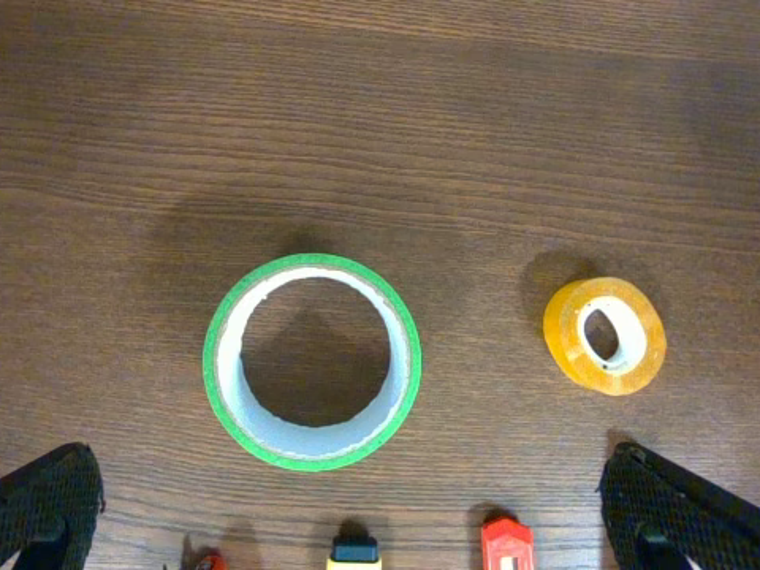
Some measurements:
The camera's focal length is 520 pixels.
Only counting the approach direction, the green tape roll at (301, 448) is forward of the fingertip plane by 9 centimeters.
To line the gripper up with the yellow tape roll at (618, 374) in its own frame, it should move 13 centimeters right and 8 centimeters down.
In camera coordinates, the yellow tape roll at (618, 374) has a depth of 25 centimeters.
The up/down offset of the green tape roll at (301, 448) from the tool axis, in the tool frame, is 8 centimeters down.
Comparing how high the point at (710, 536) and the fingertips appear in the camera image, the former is lower.
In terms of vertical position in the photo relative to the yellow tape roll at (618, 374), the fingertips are further down.
